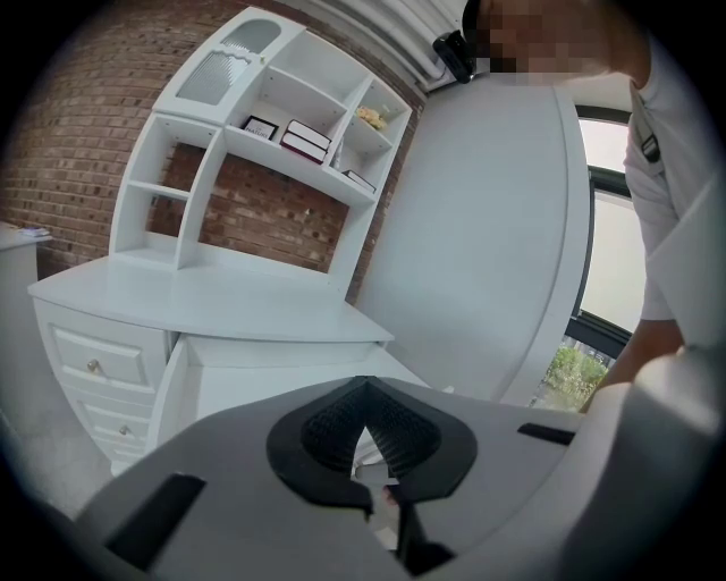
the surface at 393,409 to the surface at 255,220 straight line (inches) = 38.0
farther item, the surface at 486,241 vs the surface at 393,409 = surface at 486,241
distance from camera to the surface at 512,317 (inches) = 21.7
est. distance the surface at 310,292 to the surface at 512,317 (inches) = 33.8
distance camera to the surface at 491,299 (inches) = 24.5
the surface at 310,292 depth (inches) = 29.8
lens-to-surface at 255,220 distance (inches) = 29.5
